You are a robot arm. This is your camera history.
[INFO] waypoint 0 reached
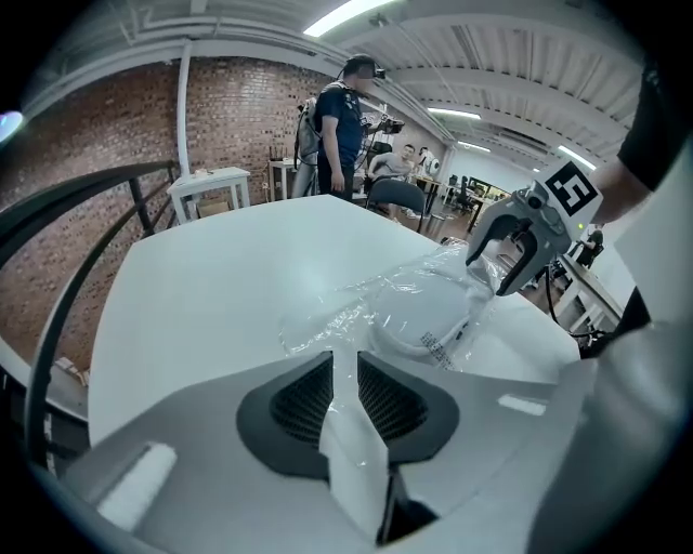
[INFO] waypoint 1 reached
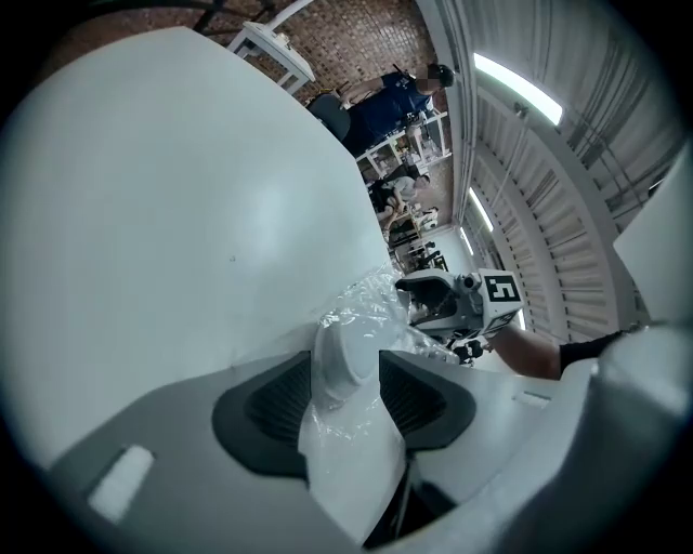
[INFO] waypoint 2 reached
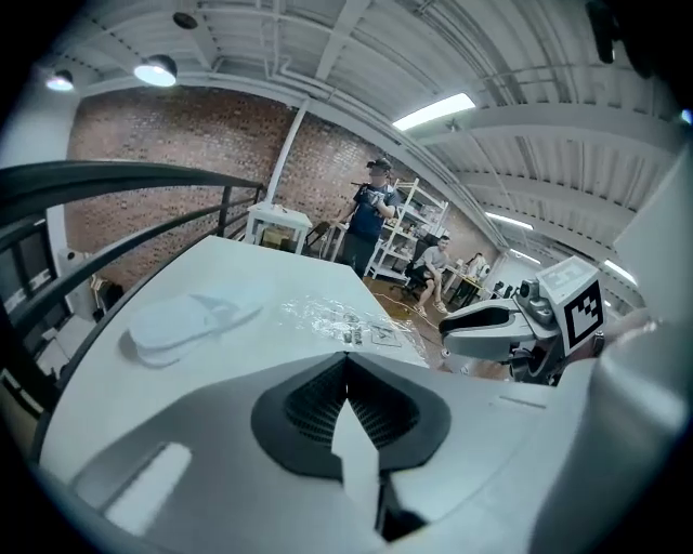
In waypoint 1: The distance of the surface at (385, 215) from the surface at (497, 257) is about 401.0cm.
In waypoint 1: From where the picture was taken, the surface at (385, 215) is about 245.4cm away.
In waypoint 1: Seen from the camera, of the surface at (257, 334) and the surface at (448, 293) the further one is the surface at (448, 293).
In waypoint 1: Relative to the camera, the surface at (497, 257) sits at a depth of 375.9cm.
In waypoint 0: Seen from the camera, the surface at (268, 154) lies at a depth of 212.2cm.
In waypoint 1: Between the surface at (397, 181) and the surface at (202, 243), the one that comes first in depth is the surface at (202, 243).
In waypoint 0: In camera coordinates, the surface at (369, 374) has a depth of 8.8cm.
